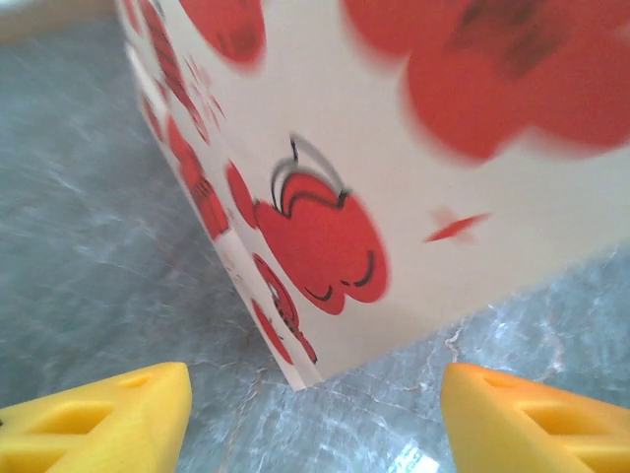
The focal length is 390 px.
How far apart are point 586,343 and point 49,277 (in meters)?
0.351

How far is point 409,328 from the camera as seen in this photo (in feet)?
0.288

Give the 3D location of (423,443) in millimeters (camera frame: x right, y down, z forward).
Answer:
(64, 117, 217)

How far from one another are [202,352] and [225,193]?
0.099m

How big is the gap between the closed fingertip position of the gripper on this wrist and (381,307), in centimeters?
2.4

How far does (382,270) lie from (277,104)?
42mm

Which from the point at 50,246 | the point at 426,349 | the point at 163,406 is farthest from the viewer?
the point at 426,349

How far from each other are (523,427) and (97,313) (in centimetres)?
20.3

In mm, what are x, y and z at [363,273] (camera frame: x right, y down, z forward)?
(12, 8, 90)

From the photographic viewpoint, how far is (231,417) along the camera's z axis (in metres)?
0.198

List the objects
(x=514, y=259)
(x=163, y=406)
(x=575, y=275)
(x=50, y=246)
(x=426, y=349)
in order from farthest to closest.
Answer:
(x=575, y=275) → (x=426, y=349) → (x=50, y=246) → (x=163, y=406) → (x=514, y=259)

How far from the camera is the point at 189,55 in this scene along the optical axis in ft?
0.372

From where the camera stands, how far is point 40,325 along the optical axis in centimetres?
19.4

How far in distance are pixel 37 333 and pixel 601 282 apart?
1.271ft

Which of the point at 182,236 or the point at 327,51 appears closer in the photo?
the point at 327,51

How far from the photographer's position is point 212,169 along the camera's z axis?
0.157 metres

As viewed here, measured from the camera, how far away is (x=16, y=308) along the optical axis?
19.4 centimetres

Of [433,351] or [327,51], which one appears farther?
[433,351]

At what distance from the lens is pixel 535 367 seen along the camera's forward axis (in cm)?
25.7

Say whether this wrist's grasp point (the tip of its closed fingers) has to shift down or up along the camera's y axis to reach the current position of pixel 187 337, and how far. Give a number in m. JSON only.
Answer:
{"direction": "down", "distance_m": 0.020}

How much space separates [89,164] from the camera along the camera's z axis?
0.779 ft

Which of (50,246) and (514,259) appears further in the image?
(50,246)

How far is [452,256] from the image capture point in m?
0.065

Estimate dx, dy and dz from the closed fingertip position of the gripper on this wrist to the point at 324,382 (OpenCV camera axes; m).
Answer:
(0.007, 0.047, 0.124)

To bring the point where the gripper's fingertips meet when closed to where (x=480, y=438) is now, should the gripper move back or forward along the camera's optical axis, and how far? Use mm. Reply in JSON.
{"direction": "back", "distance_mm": 20}

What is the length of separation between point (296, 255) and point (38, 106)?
230 millimetres

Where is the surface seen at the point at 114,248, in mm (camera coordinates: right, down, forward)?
(-112, 6, 220)
